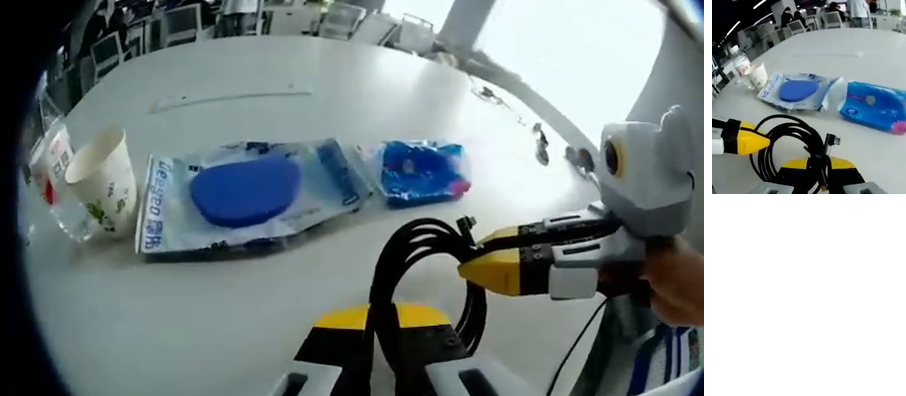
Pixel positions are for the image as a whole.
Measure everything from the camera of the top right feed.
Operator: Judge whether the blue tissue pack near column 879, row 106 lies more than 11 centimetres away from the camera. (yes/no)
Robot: Yes.
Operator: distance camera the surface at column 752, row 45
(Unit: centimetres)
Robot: 419.5
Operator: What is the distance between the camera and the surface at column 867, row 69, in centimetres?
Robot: 27.7
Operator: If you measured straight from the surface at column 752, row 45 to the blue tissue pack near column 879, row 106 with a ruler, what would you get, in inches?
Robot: 212.0
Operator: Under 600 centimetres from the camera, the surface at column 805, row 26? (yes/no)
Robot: Yes.
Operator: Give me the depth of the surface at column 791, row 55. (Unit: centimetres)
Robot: 52.0
